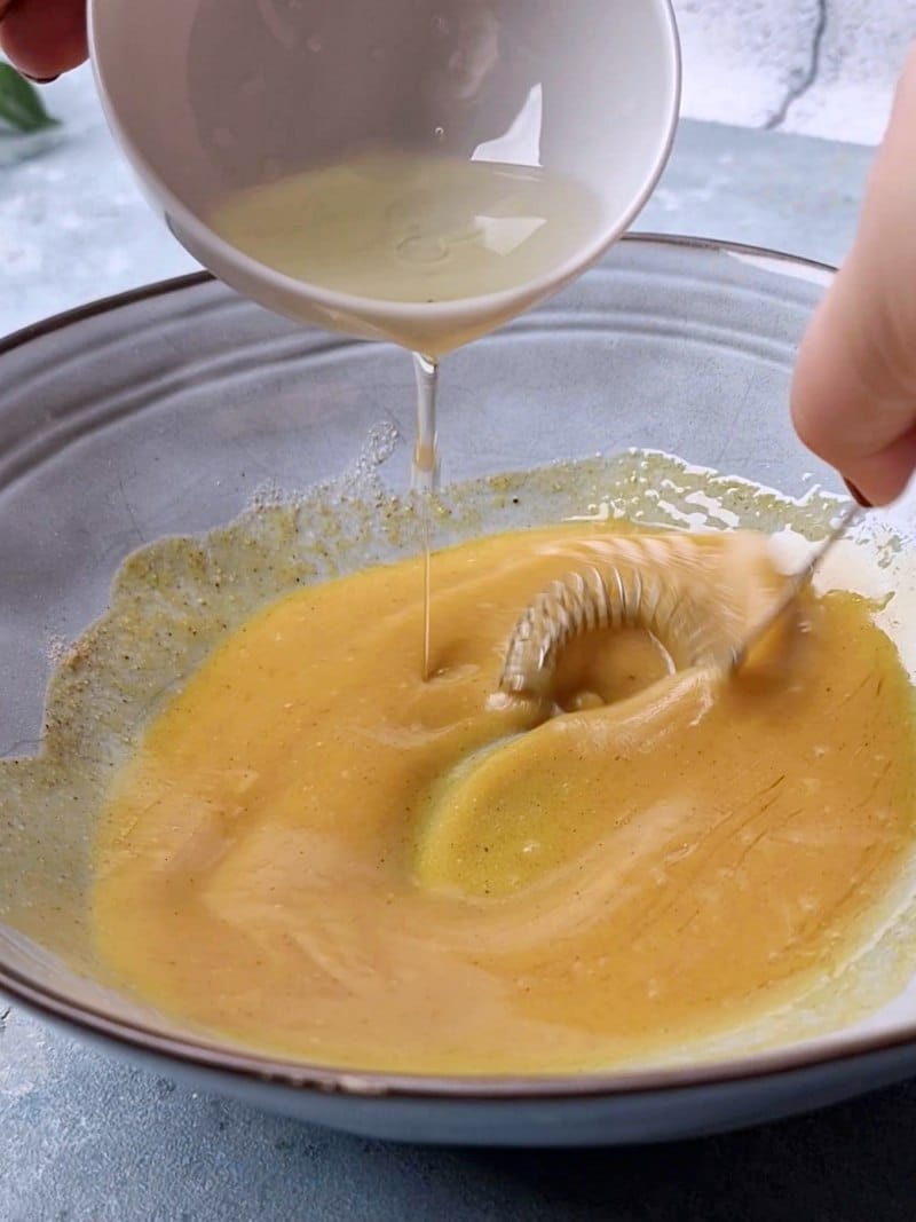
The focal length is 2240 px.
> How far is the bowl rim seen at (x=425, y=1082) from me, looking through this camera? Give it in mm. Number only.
421
